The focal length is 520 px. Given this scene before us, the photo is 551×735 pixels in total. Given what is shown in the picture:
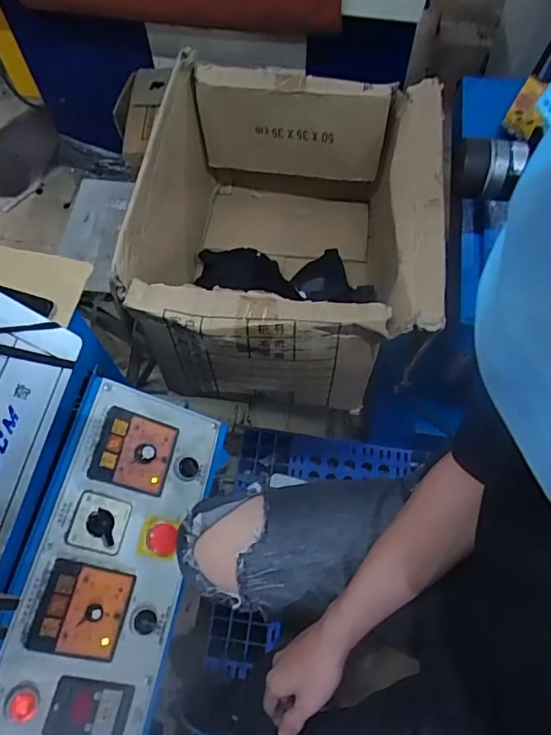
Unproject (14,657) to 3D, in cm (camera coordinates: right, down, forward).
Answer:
(-27.8, 30.9, 55.2)

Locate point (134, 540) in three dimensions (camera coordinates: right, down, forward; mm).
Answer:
(-177, 216, 647)

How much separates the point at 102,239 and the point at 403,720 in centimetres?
104.2

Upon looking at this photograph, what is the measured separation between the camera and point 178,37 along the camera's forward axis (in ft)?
5.195

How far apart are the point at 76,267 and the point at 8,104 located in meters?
2.005

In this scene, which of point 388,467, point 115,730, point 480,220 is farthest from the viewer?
point 388,467

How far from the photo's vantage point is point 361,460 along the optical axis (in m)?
1.394

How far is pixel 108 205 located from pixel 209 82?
0.378 metres

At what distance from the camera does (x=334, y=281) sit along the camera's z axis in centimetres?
94.6

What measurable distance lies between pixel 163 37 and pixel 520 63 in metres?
1.090

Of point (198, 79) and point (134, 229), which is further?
point (198, 79)

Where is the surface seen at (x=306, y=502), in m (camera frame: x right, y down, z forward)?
(0.034, 0.144, 0.551)

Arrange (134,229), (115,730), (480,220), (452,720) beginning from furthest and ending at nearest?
(480,220)
(134,229)
(115,730)
(452,720)

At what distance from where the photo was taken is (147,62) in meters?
1.744

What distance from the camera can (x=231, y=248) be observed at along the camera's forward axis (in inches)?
42.08

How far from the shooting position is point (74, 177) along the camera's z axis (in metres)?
1.904

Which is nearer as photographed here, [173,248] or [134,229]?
[134,229]

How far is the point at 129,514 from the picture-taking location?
65.0cm

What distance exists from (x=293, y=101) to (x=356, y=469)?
0.902m

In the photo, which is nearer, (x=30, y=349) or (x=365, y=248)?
(x=30, y=349)

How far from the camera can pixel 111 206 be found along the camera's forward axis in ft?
3.741

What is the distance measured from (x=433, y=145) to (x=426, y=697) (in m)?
0.756

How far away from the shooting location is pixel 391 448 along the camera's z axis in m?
1.385
